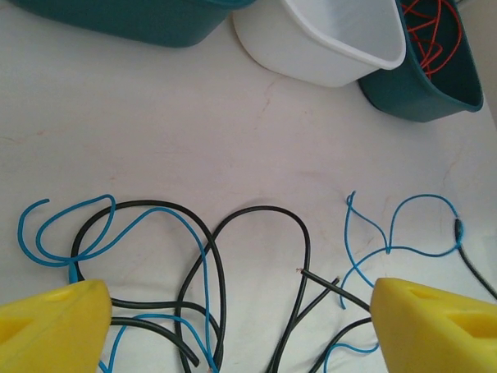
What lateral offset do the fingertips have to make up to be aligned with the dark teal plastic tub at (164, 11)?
Left 0.042 meters.
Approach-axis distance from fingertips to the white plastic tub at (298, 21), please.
0.165 meters.
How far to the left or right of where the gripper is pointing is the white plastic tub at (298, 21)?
Right 0.039 meters.
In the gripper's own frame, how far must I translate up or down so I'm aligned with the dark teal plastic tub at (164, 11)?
Up 0.077 meters.
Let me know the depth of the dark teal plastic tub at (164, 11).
0.178 meters.
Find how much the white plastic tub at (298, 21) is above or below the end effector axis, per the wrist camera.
Up 0.071 meters.
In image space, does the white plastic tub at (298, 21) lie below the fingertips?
No.
